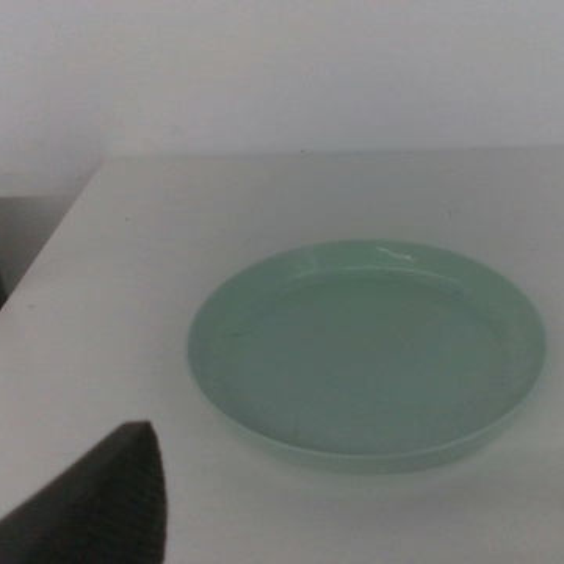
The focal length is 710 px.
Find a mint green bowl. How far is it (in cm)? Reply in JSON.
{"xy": [367, 345], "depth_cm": 38.9}
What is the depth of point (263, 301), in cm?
42.5
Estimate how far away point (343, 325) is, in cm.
40.6
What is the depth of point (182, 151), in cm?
63.4
